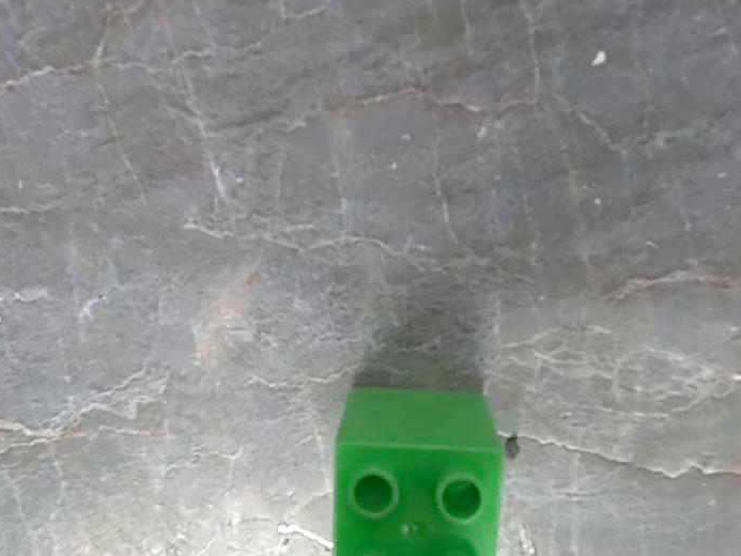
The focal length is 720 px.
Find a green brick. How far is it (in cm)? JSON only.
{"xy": [415, 454], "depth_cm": 13.1}
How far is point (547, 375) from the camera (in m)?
0.168
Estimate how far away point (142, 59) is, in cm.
15.8
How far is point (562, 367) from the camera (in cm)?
16.7
